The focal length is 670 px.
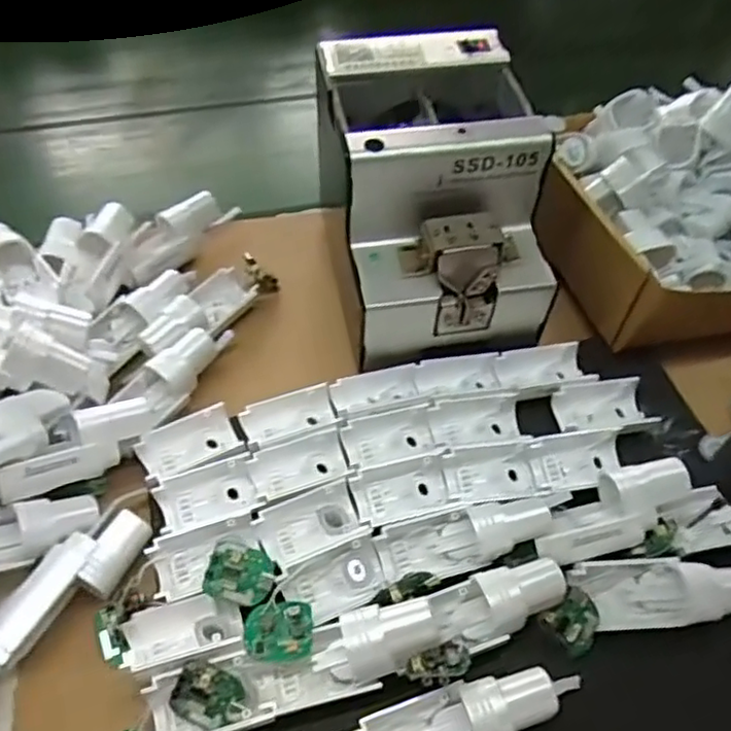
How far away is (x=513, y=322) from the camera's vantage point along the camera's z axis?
1.452 ft

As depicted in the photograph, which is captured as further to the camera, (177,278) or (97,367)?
(177,278)

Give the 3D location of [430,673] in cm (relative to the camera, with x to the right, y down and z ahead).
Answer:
(3.0, 14.1, 31.0)

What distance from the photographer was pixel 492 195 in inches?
18.46

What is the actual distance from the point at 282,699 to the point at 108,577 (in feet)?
0.37

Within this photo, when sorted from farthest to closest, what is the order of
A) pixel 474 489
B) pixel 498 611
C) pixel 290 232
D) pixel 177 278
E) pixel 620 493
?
1. pixel 290 232
2. pixel 177 278
3. pixel 474 489
4. pixel 620 493
5. pixel 498 611

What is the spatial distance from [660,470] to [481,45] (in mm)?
295

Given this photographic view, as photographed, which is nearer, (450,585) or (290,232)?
(450,585)

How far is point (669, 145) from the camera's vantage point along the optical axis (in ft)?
1.61

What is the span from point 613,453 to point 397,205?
202 mm

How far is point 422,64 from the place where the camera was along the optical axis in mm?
436

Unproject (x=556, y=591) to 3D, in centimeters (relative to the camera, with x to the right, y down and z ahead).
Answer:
(9.6, 11.4, 34.0)

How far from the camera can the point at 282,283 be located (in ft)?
1.72

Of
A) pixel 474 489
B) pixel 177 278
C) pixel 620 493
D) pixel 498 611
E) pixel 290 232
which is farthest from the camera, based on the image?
pixel 290 232

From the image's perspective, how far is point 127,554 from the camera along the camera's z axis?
367 mm

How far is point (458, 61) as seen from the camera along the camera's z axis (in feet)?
1.46

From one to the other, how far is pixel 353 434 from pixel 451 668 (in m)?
0.15

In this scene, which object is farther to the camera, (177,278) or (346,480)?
(177,278)

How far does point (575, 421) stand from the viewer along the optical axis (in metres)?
0.44

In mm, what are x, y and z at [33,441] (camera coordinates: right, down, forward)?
(-179, 41, 364)

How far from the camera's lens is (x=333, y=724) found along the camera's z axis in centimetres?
31.7

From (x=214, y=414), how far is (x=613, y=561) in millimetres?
246

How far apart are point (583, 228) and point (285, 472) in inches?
10.40
